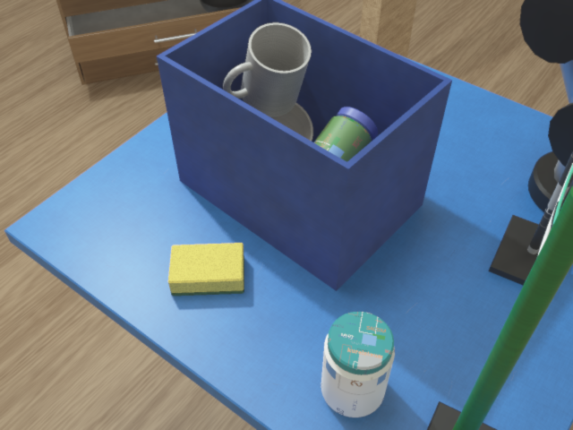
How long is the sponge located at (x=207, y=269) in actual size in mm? 94 millimeters.
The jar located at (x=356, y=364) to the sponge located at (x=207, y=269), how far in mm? They're about 257 millimeters apart.
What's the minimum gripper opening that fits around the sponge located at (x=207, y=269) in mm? It measures about 66 millimeters.
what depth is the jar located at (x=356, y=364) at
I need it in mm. The camera is 612 millimeters from the jar located at (x=356, y=364).
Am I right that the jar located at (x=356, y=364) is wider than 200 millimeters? No.
